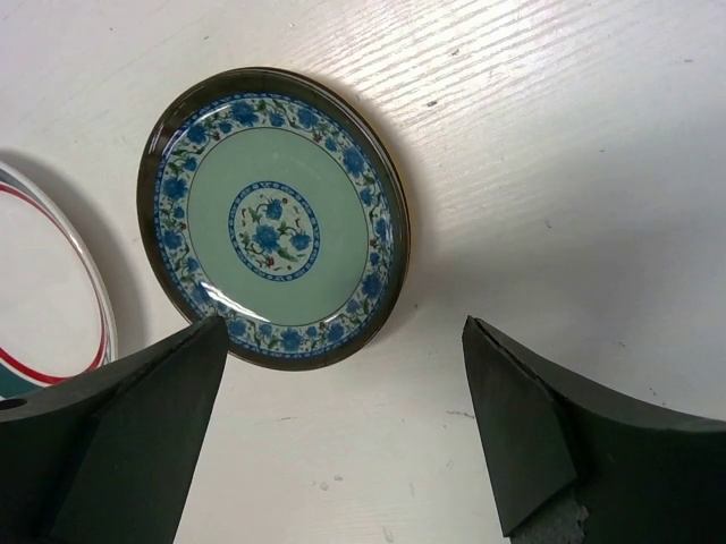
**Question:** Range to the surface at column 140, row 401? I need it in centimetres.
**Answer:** Its depth is about 9.2 cm.

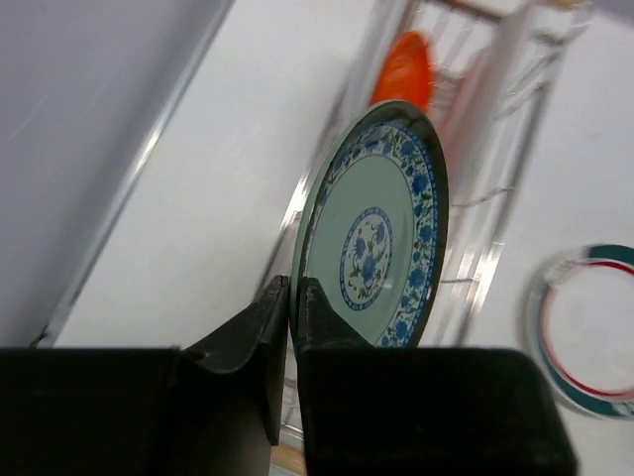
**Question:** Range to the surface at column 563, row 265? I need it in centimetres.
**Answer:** Its depth is about 47.3 cm.

